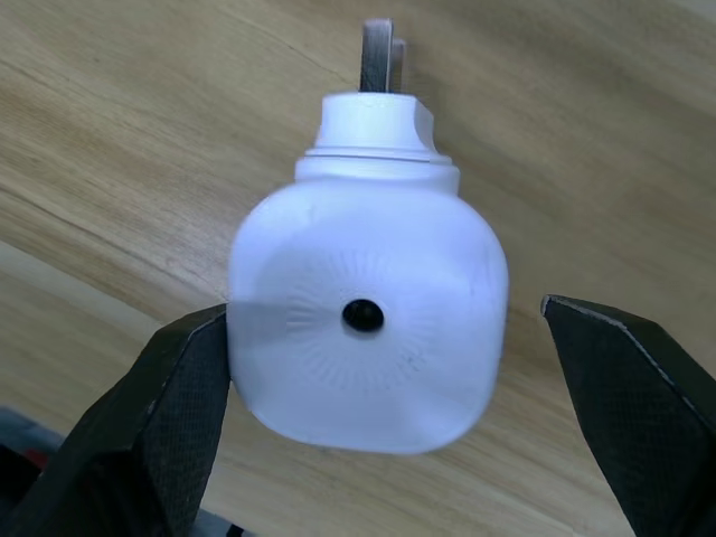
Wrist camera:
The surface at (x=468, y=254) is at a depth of 3.1 inches.
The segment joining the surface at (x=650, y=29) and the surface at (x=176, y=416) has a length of 4.9 inches.
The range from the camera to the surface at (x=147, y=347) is 2.9 inches.
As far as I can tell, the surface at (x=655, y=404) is 2.6 inches from the camera.
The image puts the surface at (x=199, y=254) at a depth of 4.5 inches.
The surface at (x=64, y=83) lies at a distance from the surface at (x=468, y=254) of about 4.2 inches.
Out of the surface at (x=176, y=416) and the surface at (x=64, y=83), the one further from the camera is the surface at (x=64, y=83).
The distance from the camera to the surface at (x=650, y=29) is 3.8 inches.
